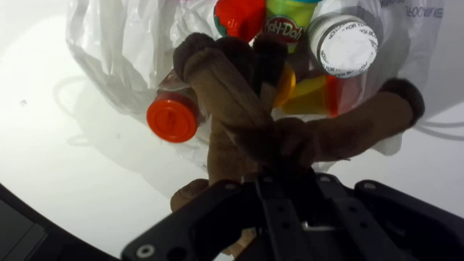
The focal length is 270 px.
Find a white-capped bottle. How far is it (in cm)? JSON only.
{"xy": [347, 47], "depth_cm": 20.3}
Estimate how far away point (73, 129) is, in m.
0.387
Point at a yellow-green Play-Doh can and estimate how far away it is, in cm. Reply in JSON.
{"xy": [289, 20], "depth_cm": 22.2}
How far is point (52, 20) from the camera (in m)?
0.295
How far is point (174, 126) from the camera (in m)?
0.220
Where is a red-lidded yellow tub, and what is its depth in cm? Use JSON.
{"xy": [307, 97], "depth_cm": 26.3}
